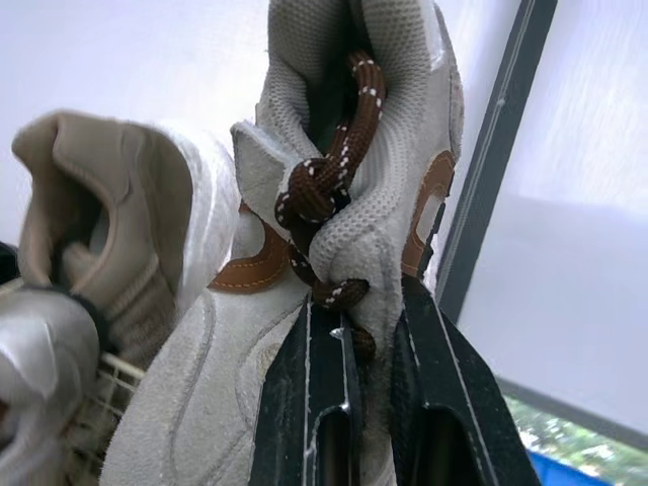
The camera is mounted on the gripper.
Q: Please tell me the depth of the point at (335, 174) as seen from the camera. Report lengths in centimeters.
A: 7.1 cm
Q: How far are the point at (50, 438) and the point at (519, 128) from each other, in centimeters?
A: 63.2 cm
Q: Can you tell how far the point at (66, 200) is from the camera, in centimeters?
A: 21.2 cm
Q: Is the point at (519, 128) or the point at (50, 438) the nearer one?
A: the point at (50, 438)
